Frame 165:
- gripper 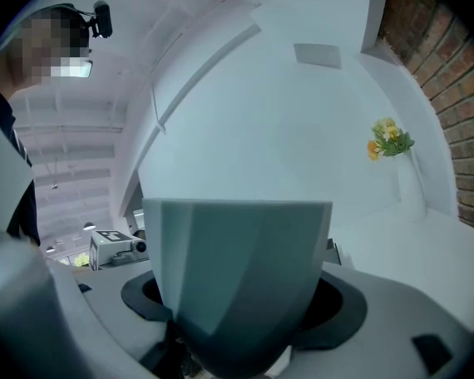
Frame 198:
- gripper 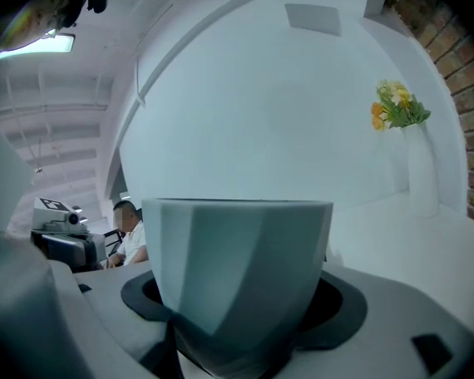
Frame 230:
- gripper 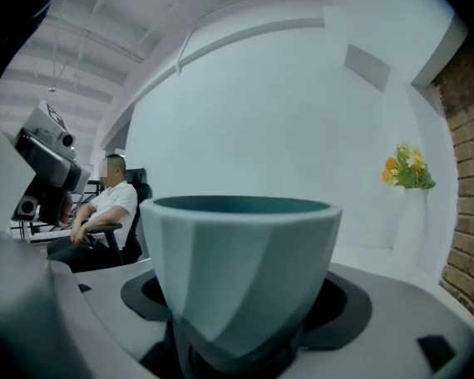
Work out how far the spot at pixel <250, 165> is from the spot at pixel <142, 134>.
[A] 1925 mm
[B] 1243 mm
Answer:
B
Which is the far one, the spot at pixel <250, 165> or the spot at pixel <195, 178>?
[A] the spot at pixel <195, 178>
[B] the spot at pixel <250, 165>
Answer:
A
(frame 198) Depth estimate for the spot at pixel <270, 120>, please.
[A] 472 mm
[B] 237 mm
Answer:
A
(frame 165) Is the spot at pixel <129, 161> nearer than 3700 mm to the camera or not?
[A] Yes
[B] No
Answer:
A
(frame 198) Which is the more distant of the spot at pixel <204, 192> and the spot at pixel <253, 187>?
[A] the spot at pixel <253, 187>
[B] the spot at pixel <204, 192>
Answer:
B
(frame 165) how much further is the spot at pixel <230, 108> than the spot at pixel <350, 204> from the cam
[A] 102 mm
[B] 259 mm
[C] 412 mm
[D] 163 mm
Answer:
B
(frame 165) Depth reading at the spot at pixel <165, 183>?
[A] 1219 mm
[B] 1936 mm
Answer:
A
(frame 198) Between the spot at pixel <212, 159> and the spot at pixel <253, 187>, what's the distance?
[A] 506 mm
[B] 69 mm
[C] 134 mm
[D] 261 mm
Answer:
D
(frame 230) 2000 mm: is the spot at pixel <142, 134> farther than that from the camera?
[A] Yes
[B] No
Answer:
B
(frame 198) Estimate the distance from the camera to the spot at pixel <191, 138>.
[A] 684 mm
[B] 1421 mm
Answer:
A
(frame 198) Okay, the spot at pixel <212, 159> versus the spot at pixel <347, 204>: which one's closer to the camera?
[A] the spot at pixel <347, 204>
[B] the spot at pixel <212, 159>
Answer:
A
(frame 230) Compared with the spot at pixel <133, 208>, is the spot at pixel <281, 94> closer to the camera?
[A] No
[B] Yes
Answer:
B
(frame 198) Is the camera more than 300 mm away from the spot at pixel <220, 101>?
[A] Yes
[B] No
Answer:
A
